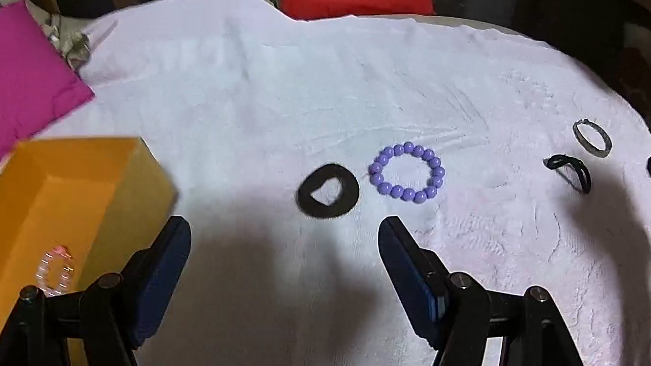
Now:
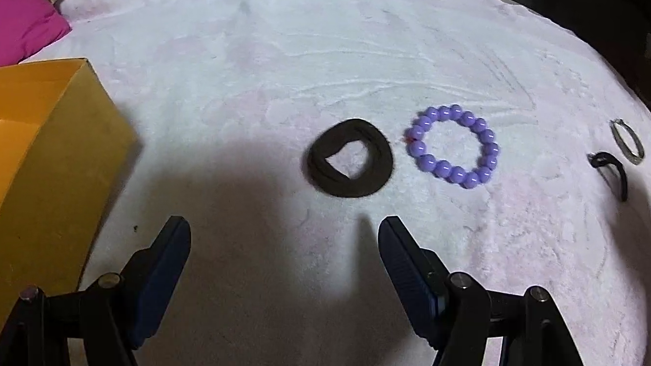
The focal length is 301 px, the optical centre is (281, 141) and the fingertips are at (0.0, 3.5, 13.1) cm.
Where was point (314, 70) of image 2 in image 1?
[303, 126]
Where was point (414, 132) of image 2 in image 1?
[374, 168]
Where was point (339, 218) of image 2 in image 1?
[321, 234]
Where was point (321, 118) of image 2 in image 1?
[308, 164]
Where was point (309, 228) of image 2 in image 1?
[300, 243]
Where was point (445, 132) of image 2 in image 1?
[400, 163]
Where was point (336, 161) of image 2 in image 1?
[319, 194]
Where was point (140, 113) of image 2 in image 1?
[174, 171]
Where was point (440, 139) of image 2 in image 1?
[396, 170]
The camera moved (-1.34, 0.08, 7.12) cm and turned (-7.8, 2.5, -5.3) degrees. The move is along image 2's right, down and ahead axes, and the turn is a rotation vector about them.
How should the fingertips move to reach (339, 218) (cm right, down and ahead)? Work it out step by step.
In image 1: (321, 234)
Lens distortion: small
Corrected for the turn = (321, 234) rotated by (7.8, -2.5, 5.3) degrees = (300, 193)
Disparity in x = 300 - 339 = -39 px
Pixels from centre = 300 - 281 = 19 px
Depth = (focal length · move right - pixels from centre · move ahead) / disparity = (301 · (-1.34) - 19 · 7.12) / (-39) = (-403.34 - 135.28) / (-39) = -538.62 / (-39) = 13.8 cm
Right of the camera ≈ 2.7 cm
Down from the camera ≈ 3.7 cm
Offset = (right, down, depth) - fingertips = (2.7, 3.7, 13.8) - (0.0, 3.5, 13.1) = (2.7, 0.2, 0.7) cm
Between the fingers? maybe
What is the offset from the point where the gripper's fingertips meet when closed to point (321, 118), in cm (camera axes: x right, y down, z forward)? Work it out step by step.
In image 1: (308, 164)
Lens distortion: small
Corrected for the turn = (308, 164) rotated by (7.8, -2.5, 5.3) degrees = (294, 125)
Disparity in x = 294 - 321 = -27 px
Pixels from centre = 294 - 281 = 13 px
Depth = (focal length · move right - pixels from centre · move ahead) / disparity = (301 · (-1.34) - 13 · 7.12) / (-27) = (-403.34 - 92.56) / (-27) = -495.9 / (-27) = 18.4 cm
Right of the camera = (x - centre x) · depth / focal length = (321 - 281) · 18.4 / 301 = 2.4 cm
Down from the camera = (y - centre y) · depth / focal length = (118 - 141) · 18.4 / 301 = -1.4 cm
Offset = (right, down, depth) - fingertips = (2.4, -1.4, 18.4) - (0.0, 3.5, 13.1) = (2.4, -4.9, 5.3) cm
Between the fingers? no
